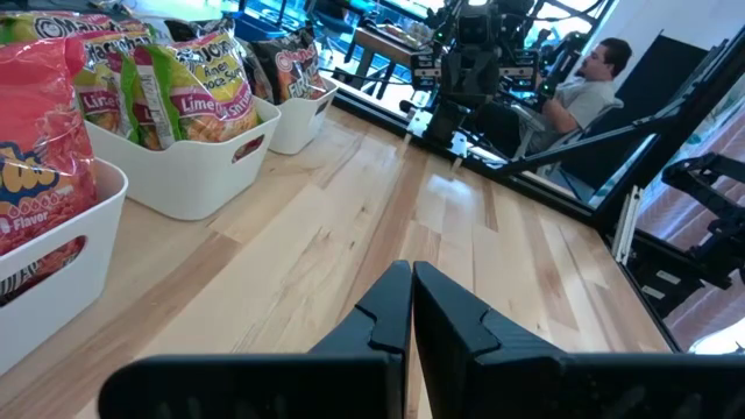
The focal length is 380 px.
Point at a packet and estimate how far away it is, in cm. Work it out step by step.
Location: (192, 75)
Edge pixels: (183, 43), (212, 141)
Size in pixels = √((212 - 183)² + (141 - 43)²) = 102 px
True size ≈ 7.7 cm
Distance from the camera = focal length × true size / size in pixels = 380 × 7.7 / 102 = 28.7 cm
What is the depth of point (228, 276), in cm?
29.3
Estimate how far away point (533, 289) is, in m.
0.457
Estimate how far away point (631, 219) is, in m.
0.700
